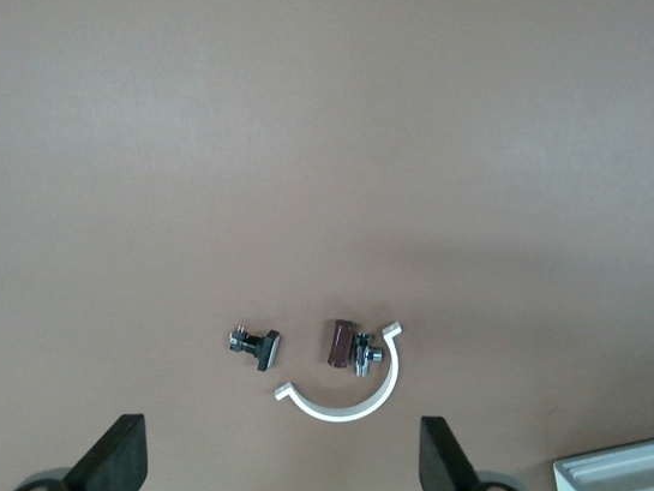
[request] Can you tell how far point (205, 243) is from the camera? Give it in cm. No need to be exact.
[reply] 62 cm
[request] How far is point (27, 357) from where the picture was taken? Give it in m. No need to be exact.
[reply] 0.63 m
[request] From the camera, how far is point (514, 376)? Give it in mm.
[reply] 665 mm
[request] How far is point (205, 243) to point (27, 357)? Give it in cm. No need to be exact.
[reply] 31 cm
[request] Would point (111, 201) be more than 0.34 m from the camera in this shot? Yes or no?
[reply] yes
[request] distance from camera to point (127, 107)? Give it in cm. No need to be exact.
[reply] 59 cm
